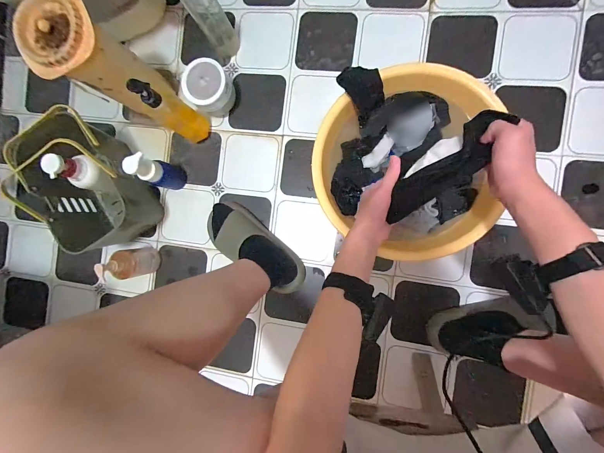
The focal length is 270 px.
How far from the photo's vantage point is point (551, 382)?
0.38m

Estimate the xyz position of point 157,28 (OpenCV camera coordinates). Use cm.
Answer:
(-37.5, -51.5, 69.9)

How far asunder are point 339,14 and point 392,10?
0.393 ft

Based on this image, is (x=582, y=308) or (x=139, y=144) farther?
(x=139, y=144)

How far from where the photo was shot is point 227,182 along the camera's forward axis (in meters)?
0.68

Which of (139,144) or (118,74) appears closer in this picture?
(118,74)

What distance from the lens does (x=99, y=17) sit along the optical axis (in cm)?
58.5

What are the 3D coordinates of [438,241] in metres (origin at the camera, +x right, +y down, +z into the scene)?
(0.251, 0.026, 0.494)

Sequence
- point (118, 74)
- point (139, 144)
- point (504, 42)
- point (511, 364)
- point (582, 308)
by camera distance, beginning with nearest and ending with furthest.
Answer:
point (582, 308)
point (511, 364)
point (118, 74)
point (504, 42)
point (139, 144)

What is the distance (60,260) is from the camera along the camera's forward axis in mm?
731

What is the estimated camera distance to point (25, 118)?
2.381 feet

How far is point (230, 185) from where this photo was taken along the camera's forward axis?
0.68 m

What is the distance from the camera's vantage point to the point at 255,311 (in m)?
0.66

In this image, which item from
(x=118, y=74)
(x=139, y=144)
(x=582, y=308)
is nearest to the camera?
(x=582, y=308)

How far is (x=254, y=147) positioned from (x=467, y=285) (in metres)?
0.59

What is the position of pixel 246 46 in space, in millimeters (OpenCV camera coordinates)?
(-135, -442, 662)

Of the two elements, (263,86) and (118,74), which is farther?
(263,86)

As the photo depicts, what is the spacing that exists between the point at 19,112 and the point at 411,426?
45.59 inches

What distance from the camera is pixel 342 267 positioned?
375mm

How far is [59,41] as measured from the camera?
0.45 m

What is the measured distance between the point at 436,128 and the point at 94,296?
0.93m

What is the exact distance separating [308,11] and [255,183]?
0.42 metres

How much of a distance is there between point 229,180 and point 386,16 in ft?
1.73
